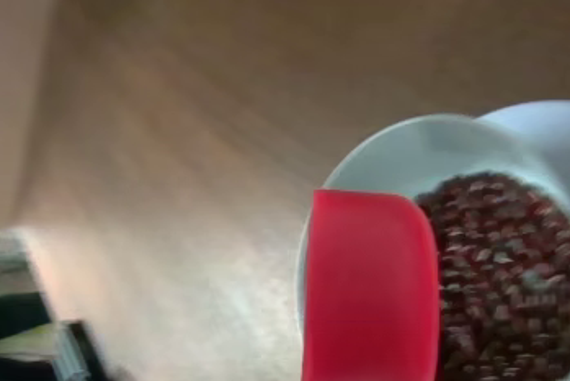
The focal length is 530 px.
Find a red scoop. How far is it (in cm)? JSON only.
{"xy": [373, 316], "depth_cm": 11.0}
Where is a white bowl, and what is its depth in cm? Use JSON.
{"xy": [435, 147], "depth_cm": 19.9}
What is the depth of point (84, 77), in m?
0.680
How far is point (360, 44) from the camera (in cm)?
32.1
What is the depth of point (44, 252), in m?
0.782
